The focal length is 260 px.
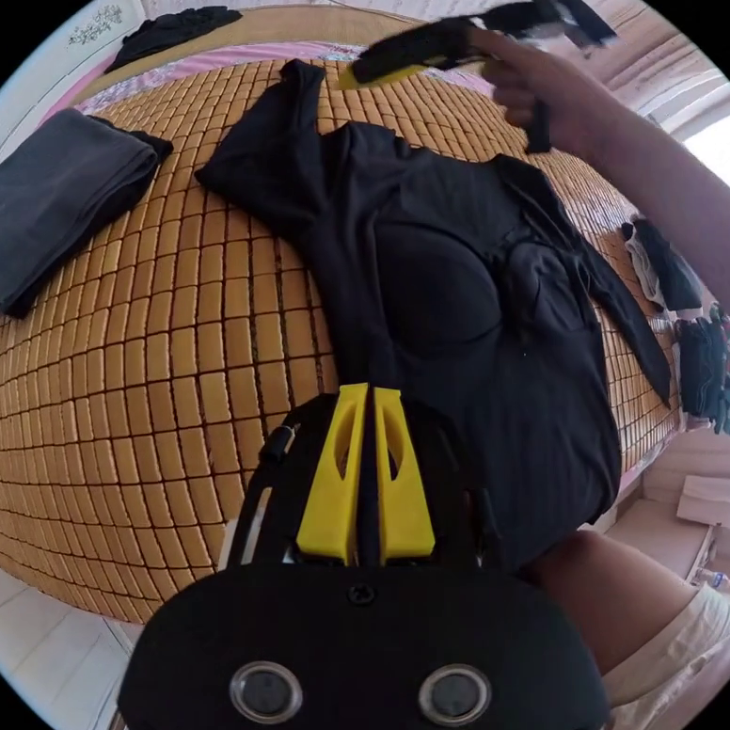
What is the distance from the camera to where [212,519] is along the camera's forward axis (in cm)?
19.4

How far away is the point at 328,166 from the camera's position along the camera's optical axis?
26.8cm

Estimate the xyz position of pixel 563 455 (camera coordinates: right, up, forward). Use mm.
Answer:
(271, -119, 285)

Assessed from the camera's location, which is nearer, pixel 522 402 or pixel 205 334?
pixel 205 334

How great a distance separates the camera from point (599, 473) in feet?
0.986

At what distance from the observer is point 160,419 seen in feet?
0.651

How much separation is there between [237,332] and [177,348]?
0.062 m

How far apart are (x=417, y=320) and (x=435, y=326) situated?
1.9 cm

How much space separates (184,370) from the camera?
0.211 m

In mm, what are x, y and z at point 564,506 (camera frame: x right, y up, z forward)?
(287, -197, 277)

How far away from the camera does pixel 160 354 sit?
207mm

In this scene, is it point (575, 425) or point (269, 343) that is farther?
point (575, 425)

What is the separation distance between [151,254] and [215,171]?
0.391 feet

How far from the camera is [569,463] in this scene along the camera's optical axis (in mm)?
286

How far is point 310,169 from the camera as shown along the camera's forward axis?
0.255 meters

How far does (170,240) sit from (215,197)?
7.2 cm

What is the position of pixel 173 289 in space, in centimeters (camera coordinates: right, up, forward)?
(-19.2, 7.9, 22.2)

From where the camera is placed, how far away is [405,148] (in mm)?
318

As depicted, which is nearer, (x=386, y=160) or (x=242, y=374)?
(x=242, y=374)

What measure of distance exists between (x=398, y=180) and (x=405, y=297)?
18.2cm

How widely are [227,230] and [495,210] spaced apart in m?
0.359
